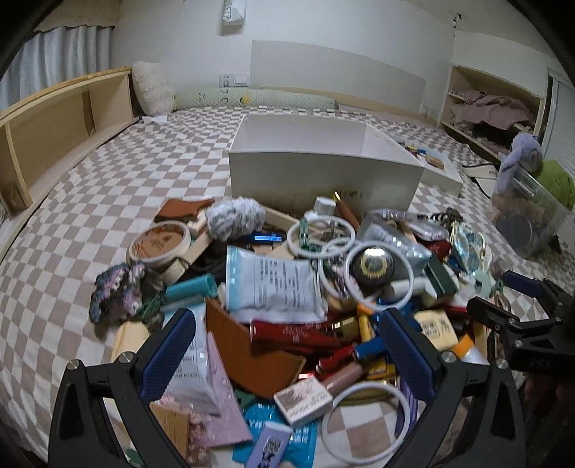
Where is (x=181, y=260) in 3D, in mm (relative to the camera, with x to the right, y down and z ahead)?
(-109, 14, 213)

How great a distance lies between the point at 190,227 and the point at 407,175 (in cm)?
33.4

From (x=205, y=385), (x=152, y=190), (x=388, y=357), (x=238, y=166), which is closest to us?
(x=205, y=385)

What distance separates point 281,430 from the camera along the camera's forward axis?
0.394 feet

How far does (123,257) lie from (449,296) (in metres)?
0.426

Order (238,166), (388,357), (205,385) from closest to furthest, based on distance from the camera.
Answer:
1. (205,385)
2. (388,357)
3. (238,166)

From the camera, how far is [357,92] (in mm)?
1073

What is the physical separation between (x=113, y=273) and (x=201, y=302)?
15.1 centimetres

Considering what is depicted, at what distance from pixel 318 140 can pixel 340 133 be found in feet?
0.190

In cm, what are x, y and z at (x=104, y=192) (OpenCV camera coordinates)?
(-40.4, -12.1, 35.8)

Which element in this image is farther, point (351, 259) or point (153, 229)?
point (153, 229)

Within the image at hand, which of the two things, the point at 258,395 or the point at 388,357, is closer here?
the point at 258,395

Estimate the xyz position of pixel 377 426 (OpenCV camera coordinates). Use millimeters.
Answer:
(84, 164, 140)

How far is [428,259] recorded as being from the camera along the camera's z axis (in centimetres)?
21.4

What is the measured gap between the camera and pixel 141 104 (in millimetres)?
711

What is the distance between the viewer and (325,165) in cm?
28.4

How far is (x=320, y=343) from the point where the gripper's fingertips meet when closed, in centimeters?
7.5

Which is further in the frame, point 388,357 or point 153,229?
point 153,229

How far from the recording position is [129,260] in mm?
239

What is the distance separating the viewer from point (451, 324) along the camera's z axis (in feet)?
0.652

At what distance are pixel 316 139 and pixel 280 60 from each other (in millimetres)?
877

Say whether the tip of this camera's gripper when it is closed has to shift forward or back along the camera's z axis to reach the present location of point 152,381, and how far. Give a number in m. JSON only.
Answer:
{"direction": "back", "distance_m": 0.070}

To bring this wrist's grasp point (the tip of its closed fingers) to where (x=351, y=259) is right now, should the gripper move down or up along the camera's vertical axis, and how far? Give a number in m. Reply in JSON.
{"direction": "up", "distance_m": 0.022}

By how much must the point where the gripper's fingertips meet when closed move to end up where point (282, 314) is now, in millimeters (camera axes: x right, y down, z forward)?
(-3, 25, 61)

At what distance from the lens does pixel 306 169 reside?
11.32 inches

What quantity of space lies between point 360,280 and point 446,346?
0.418 feet

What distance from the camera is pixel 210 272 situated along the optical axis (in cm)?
21.6
